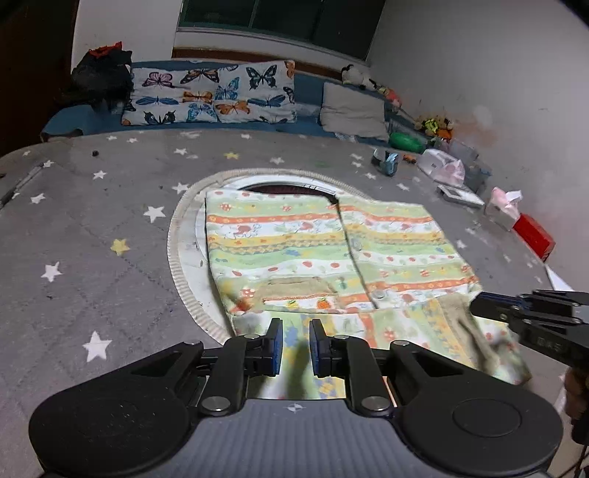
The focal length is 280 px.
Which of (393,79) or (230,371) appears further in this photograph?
(393,79)

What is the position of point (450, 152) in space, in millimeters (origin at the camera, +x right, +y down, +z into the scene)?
(1094, -764, 1626)

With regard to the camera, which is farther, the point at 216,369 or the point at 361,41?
the point at 361,41

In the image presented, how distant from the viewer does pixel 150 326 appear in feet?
0.585

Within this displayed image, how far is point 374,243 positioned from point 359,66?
3044 mm

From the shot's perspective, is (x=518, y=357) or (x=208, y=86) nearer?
(x=518, y=357)

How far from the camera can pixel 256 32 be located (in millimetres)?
1914

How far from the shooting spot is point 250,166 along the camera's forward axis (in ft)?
1.309

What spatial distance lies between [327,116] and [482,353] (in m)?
2.064

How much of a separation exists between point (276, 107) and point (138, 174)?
1.665 meters

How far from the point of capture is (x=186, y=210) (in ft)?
0.939

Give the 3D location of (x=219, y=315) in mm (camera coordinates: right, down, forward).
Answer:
(-59, 43, 204)

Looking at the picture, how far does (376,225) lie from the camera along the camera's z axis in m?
0.360

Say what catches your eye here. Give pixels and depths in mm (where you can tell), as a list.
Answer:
- round white board (187, 250): 246 mm
- grey star-patterned mat (92, 238): 220 mm
- white plastic bag (442, 165): 580 mm
- grey pillow (353, 110): 1928 mm
- red box (534, 235)
- butterfly-print cushion (210, 96): 1480 mm

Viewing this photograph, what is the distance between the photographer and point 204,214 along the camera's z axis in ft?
0.959

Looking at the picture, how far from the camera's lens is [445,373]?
71 millimetres

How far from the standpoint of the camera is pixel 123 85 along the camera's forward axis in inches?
44.39

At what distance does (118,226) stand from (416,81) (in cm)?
274.0
